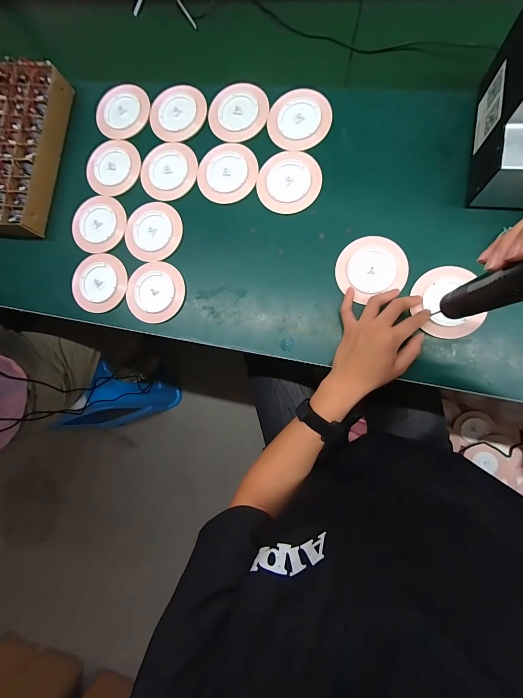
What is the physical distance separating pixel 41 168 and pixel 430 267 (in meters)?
0.663

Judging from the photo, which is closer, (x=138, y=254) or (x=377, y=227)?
(x=377, y=227)

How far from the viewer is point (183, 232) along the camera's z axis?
493 millimetres

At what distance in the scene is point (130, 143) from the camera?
52.5 cm

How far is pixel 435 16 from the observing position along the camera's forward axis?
465mm

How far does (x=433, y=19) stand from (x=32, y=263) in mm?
786

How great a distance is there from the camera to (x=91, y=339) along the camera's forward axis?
0.844 m

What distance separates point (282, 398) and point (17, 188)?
1.955 feet

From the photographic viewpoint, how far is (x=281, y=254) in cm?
45.8

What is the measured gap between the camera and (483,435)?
0.736 m

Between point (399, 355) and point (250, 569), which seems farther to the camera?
point (399, 355)

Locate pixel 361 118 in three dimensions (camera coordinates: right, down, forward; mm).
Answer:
(157, -358, 457)

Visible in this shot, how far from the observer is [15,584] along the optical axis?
4.539ft

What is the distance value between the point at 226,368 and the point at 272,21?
4.550 ft

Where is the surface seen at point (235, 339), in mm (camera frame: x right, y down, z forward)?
(-40, -13, 460)

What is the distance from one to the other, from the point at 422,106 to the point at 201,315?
1.507 feet

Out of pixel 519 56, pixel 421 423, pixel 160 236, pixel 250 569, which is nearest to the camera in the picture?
pixel 250 569

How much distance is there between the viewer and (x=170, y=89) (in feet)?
1.700

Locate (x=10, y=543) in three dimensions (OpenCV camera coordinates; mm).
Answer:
(-1183, 923, 1360)

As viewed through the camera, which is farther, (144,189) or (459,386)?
(144,189)

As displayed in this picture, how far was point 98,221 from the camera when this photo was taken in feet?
1.700

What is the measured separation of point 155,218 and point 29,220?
0.718 ft

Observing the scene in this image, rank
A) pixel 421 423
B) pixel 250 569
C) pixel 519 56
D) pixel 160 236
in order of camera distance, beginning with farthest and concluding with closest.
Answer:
pixel 421 423
pixel 160 236
pixel 519 56
pixel 250 569
